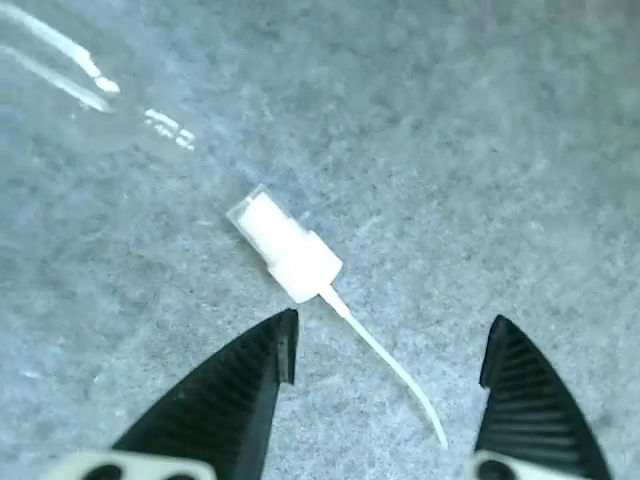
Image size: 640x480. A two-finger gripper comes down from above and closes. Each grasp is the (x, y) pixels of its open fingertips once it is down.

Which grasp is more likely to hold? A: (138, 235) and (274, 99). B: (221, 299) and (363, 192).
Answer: B

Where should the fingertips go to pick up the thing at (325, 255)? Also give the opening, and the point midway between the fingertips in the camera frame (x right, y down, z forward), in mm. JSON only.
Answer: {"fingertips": [[243, 281], [339, 210]], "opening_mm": 46, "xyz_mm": [-16, 2, 171]}

